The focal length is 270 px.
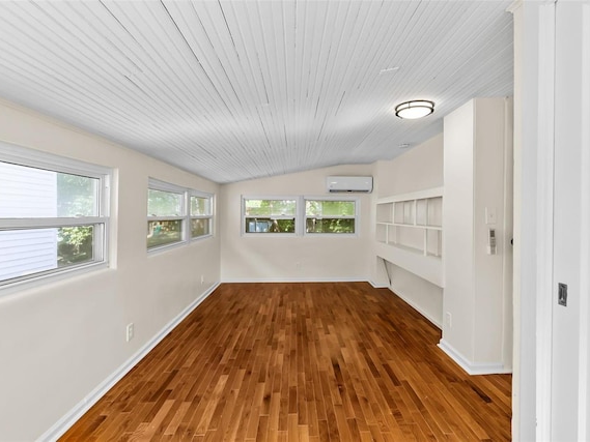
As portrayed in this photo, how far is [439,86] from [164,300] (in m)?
3.43

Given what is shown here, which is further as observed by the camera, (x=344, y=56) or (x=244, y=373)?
(x=244, y=373)

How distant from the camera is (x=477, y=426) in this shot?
169 cm

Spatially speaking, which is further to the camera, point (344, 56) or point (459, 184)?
point (459, 184)

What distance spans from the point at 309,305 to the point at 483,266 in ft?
8.22

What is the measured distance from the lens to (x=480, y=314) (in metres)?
2.26

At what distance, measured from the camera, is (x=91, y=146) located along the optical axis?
204 cm

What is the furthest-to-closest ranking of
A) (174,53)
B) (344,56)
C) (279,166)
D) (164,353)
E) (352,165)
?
1. (352,165)
2. (279,166)
3. (164,353)
4. (344,56)
5. (174,53)

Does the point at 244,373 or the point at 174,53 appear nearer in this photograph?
the point at 174,53

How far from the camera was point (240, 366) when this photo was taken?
8.06 ft

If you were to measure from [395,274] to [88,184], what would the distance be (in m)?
4.47

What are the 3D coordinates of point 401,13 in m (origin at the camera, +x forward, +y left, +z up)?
(1.18, -0.47, 0.91)

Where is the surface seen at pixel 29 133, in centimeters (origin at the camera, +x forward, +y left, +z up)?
(157, 148, 49)

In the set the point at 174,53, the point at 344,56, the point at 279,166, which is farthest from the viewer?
the point at 279,166

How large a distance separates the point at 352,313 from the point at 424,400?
6.07 feet

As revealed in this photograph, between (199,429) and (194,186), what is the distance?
3.28 meters

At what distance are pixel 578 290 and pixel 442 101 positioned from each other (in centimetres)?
188

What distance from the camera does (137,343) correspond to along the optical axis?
2614mm

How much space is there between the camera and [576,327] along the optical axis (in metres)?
0.94

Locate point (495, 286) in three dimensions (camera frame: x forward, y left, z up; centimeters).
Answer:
(226, -172, -56)

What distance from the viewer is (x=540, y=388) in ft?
3.54

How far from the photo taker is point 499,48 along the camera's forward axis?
1526 millimetres

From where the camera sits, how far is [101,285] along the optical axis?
2.14 metres
